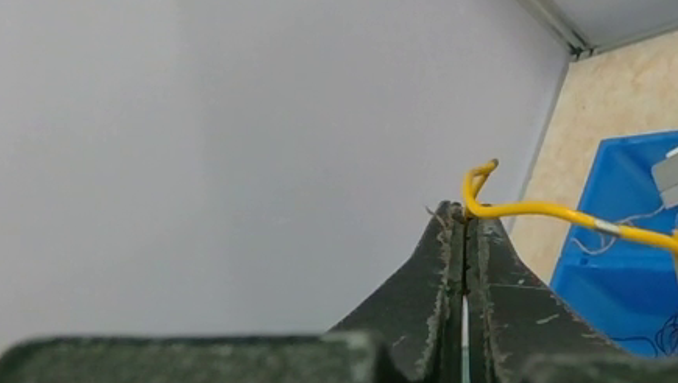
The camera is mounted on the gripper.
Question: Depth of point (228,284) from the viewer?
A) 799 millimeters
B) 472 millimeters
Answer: A

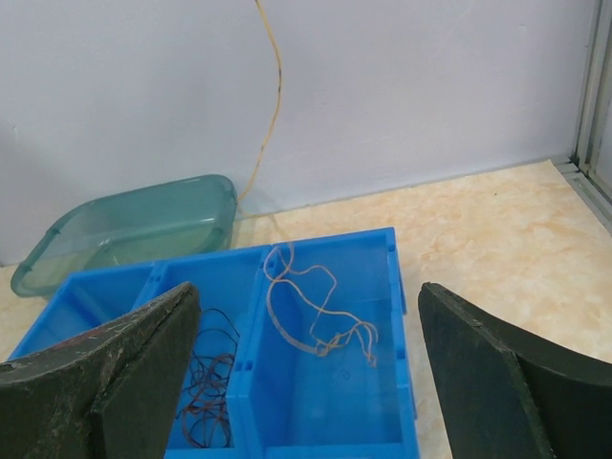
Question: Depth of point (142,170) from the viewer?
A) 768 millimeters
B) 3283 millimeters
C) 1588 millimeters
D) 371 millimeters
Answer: A

